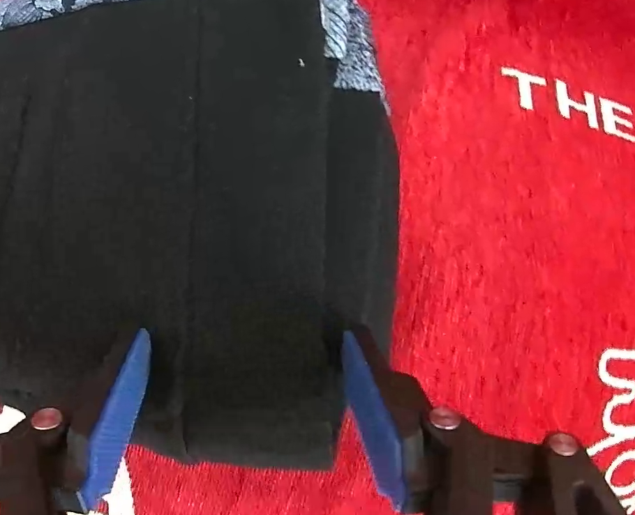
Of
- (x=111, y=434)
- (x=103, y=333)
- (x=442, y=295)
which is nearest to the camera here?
(x=111, y=434)

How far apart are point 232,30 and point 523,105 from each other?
0.148m

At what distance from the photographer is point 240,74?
14.0cm

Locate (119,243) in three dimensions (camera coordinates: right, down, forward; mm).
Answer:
(-67, -4, 136)

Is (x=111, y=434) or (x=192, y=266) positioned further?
(x=192, y=266)

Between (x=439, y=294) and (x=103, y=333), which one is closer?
(x=103, y=333)

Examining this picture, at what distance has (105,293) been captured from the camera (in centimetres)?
13.3

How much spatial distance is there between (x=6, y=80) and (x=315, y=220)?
0.143 meters

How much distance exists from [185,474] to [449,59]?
0.238 meters

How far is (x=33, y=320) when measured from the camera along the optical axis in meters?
0.130

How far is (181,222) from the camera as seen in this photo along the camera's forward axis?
0.447 feet

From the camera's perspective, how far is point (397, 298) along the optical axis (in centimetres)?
17.7

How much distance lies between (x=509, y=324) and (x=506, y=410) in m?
0.037

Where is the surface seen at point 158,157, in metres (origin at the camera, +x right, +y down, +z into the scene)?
(-0.054, -0.035, 0.139)

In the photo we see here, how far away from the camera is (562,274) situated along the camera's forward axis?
0.582 feet

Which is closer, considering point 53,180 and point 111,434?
point 111,434

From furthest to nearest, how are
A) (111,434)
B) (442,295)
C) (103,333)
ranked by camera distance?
1. (442,295)
2. (103,333)
3. (111,434)

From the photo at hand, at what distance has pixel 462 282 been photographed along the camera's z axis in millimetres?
179

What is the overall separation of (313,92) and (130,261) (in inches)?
3.33

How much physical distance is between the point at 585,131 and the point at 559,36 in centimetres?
5.8

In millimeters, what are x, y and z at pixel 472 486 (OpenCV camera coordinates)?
(28, 40, 65)

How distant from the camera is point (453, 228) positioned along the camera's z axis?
0.603ft

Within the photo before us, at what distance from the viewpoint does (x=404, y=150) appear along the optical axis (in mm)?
191
